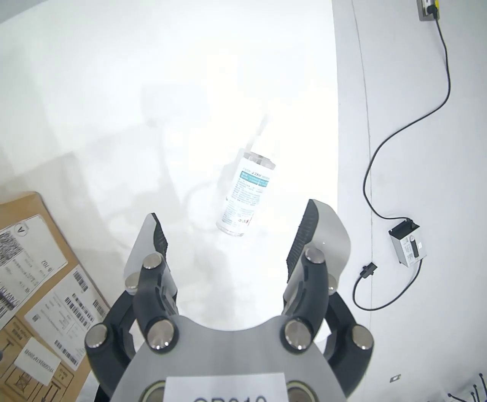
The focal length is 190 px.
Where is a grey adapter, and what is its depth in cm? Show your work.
Pixel: (407, 243)
Endpoints: (394, 248), (421, 238)
Apparent size = √((421 - 394)² + (248 - 238)²) = 29 px
Actual size ≈ 15.0 cm
Depth = focal length · actual size / apparent size = 190 · 15.0 / 29 = 98.3 cm
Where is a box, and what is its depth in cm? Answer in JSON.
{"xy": [37, 267], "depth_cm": 19.6}
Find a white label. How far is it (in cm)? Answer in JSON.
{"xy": [247, 194], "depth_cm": 20.3}
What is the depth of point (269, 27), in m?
0.185
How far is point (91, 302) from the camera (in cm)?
26.1
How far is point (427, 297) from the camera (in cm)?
114.3
